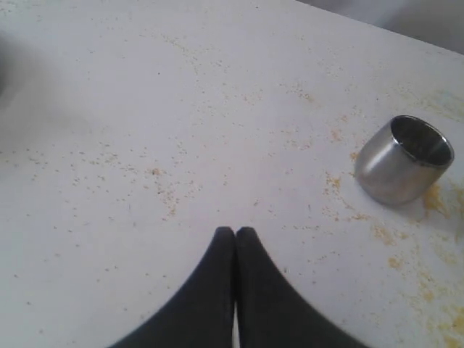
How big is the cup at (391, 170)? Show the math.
True size ≈ 9.2 cm
Edge pixels: (368, 194), (434, 128)
Apparent size = √((434 - 368)² + (194 - 128)²) = 93 px
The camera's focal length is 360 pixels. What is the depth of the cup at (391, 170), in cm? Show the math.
Depth = focal length · true size / apparent size = 360 · 9.2 / 93 = 35.6 cm
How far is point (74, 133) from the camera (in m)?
0.340
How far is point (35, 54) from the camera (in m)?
0.399
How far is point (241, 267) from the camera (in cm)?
9.0
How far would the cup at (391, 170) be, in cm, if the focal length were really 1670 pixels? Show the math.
Depth = focal length · true size / apparent size = 1670 · 9.2 / 93 = 165.2 cm
